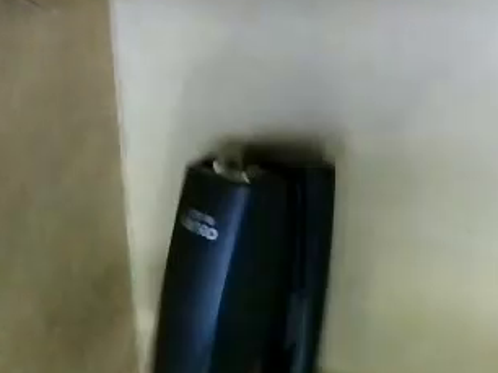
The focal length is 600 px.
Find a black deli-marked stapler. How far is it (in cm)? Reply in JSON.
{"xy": [251, 245], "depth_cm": 17.6}
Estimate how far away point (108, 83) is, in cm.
19.2
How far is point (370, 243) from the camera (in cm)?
18.9
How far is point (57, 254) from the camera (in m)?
0.182
